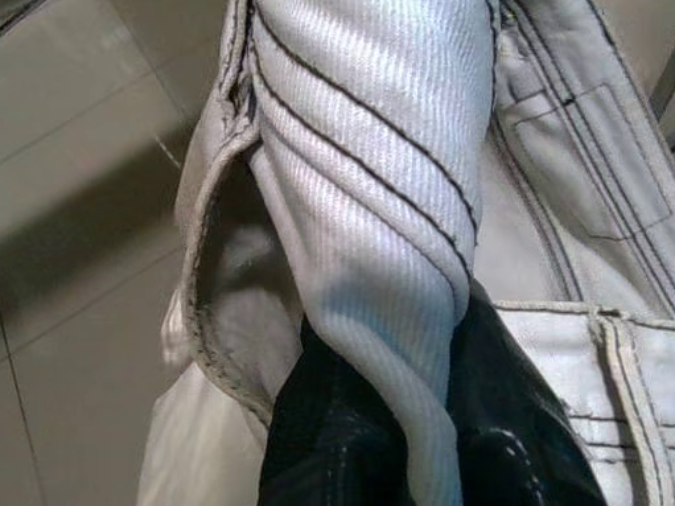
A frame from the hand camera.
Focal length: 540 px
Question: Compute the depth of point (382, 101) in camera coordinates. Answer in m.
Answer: ~0.063 m

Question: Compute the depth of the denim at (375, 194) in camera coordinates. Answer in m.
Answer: ~0.060 m

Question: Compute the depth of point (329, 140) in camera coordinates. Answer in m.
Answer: ~0.064 m

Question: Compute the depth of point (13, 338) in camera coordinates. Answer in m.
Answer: ~1.072 m

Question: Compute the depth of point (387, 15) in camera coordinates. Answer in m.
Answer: ~0.065 m

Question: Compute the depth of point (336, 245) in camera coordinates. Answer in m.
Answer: ~0.060 m

